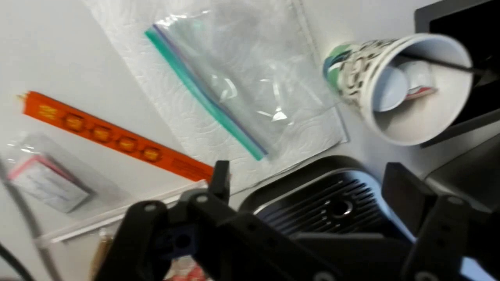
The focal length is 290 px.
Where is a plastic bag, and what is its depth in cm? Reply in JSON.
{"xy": [233, 50], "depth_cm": 29.7}
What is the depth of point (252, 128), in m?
0.334
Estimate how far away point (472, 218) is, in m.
0.109
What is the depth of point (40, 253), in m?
0.356
